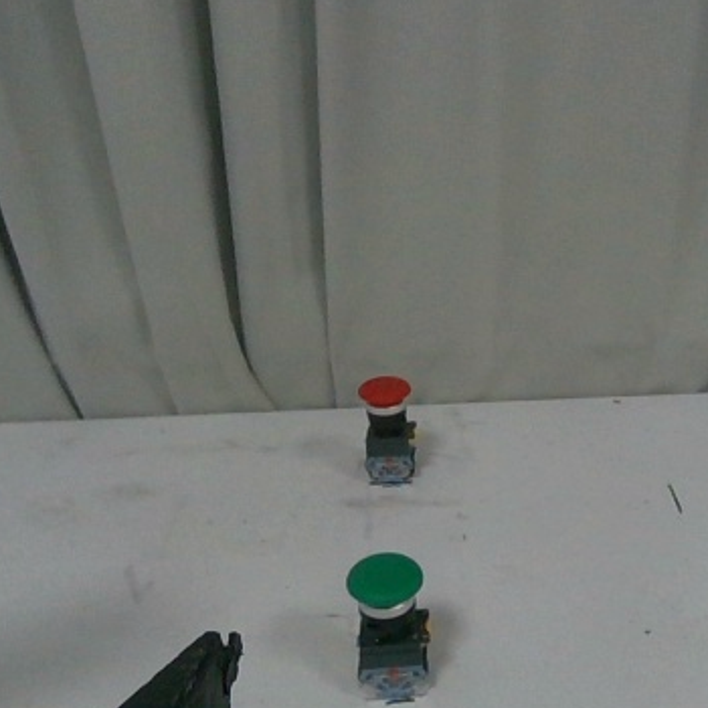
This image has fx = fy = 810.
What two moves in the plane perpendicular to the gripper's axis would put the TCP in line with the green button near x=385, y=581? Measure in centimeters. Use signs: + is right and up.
(-5.0, -19.7)

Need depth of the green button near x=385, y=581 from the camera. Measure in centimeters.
41.9

